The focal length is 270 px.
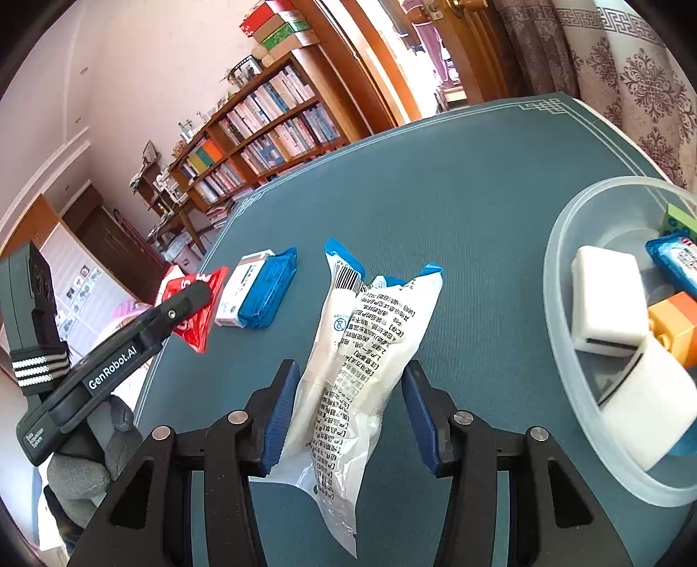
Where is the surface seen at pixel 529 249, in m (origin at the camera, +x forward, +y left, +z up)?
(0.165, -0.133, 0.034)

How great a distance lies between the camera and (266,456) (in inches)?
2.66

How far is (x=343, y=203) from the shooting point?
1.094ft

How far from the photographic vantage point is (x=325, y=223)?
1.068 feet

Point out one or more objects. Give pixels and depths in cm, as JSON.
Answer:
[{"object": "bag", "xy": [362, 353], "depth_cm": 10.6}, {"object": "solid blue packet", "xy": [266, 292], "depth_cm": 26.3}, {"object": "bowl", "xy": [562, 332], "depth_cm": 9.5}]

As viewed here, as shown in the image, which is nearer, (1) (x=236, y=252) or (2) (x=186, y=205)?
(1) (x=236, y=252)

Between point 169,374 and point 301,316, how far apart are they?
0.845 feet

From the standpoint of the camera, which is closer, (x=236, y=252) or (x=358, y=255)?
(x=358, y=255)

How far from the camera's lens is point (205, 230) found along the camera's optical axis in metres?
2.262

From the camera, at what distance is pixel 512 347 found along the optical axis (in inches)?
5.38

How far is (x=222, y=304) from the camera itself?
0.300 m

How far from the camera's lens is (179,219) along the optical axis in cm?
194.7

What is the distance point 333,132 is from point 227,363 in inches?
49.04

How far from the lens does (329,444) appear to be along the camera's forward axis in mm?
93

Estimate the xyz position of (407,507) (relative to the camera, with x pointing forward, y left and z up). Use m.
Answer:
(0.111, -0.032, -0.117)

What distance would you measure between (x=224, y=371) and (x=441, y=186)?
1.007 ft

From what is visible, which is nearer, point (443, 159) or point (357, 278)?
point (357, 278)

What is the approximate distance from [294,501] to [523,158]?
377 millimetres
